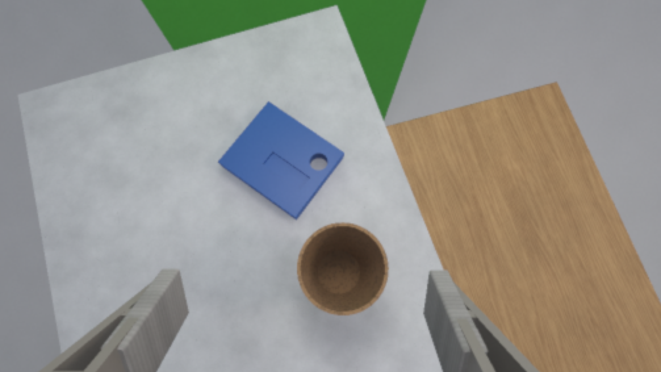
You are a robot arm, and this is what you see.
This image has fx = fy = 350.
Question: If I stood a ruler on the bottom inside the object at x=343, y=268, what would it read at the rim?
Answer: 95 mm

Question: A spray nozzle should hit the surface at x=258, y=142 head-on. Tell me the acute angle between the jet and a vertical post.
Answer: 0°

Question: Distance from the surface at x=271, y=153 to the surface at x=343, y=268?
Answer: 158 mm

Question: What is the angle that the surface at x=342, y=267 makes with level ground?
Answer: 0°

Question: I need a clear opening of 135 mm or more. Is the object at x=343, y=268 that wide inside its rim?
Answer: no

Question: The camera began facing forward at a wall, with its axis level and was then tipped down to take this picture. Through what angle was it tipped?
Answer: 74°

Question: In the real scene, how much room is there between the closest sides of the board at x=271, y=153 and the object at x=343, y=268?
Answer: 49 mm

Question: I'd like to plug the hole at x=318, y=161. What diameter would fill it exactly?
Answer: 21 mm

